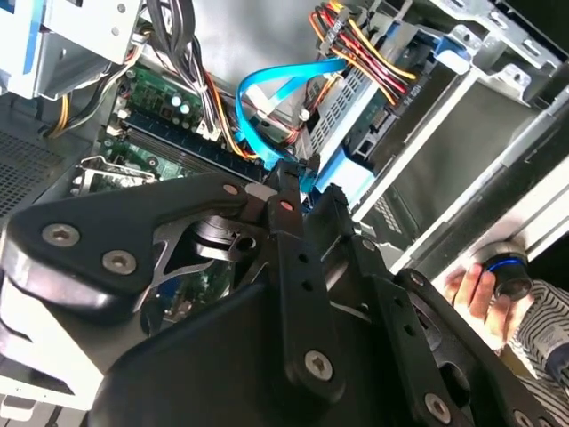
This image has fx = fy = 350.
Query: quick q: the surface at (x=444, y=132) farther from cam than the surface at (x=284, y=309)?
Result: yes
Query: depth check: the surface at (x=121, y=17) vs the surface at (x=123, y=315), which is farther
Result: the surface at (x=121, y=17)
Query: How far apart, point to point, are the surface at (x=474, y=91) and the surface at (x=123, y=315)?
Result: approximately 28.2cm
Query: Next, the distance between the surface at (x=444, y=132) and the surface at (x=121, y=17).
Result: approximately 23.7cm
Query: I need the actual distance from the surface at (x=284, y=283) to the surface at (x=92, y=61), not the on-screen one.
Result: approximately 21.4cm
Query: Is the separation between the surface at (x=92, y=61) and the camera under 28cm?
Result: yes
